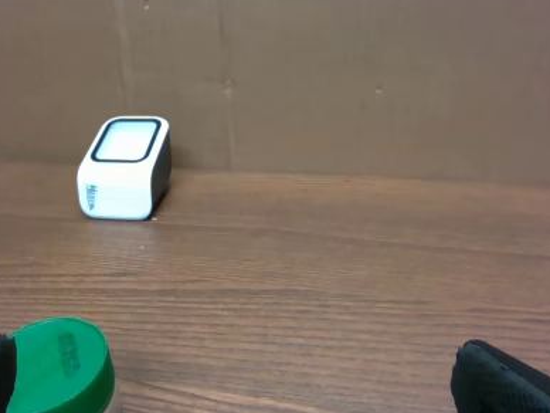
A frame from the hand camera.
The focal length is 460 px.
Query: Up or down, and how much, to bring the fingers in line with the green-lidded jar in the wrist camera picture?
Result: Down by 109 millimetres.
Query: In the approach direction, what's the distance between the fingertips and the green-lidded jar?
Result: 79 millimetres.
Query: Does reaching the green-lidded jar mean moving the hand left or right?
Result: Left.
